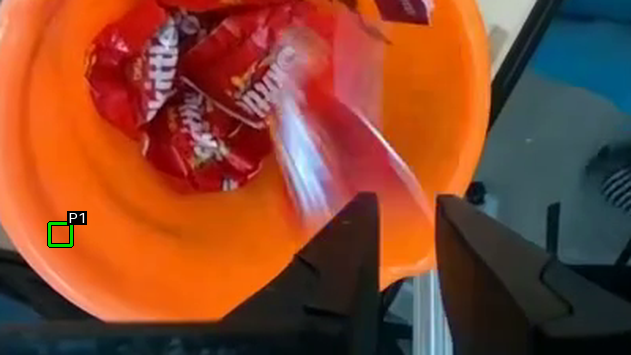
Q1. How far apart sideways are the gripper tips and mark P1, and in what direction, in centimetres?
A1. 10.7 centimetres to the left

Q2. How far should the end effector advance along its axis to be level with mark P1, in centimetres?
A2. 4.4 centimetres

